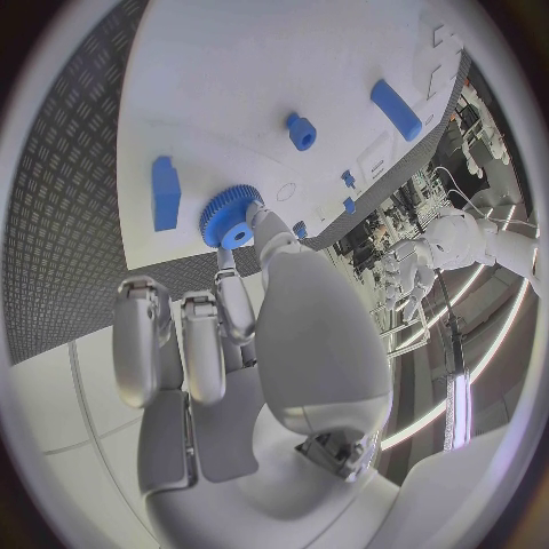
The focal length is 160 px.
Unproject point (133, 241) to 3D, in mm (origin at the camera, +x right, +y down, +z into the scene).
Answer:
(-108, -21, 93)

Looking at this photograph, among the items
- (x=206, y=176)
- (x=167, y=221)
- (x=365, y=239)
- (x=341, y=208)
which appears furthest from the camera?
(x=365, y=239)

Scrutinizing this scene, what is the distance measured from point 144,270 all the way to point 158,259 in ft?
0.079

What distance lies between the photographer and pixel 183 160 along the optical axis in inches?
2.82

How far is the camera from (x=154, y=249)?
0.118 m

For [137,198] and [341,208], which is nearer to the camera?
[137,198]

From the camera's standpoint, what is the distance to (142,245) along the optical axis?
10.4 centimetres

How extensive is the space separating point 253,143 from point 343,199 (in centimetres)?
24.8

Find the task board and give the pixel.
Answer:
(228, 93)

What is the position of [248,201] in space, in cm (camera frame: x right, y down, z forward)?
(-1.7, -4.7, 12.0)

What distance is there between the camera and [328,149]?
12.8 centimetres

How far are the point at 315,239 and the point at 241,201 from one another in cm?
35.7

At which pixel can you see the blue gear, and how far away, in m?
[232,216], 0.120 m

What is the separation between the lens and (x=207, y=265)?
0.702ft

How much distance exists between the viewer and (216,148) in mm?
78

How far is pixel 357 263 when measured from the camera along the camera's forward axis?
1.850 metres

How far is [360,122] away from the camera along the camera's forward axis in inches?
4.30

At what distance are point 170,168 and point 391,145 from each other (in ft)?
0.915

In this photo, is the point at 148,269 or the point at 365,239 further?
the point at 365,239
